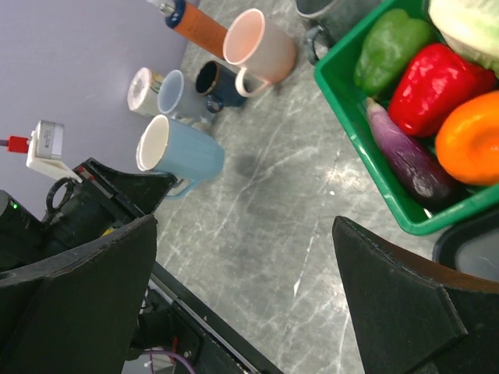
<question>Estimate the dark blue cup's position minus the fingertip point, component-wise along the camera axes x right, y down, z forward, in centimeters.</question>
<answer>(-6.1, -19.1, 36.2)</answer>
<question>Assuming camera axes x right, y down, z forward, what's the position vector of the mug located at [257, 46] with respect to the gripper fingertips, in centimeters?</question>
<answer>(0.9, -22.0, 29.2)</answer>
